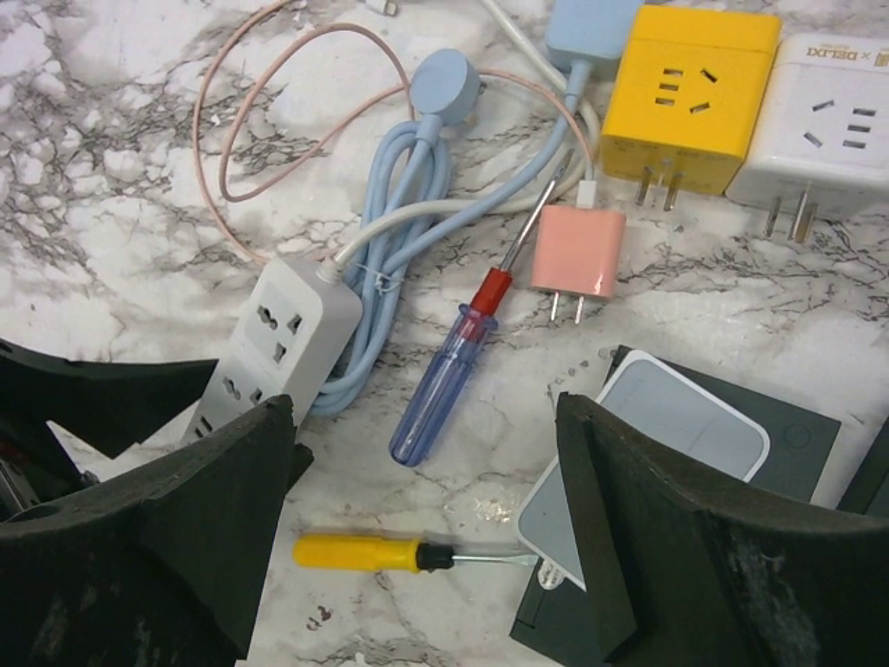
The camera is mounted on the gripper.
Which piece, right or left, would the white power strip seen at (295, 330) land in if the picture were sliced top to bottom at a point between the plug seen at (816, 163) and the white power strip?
left

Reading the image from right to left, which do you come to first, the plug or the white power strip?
the plug

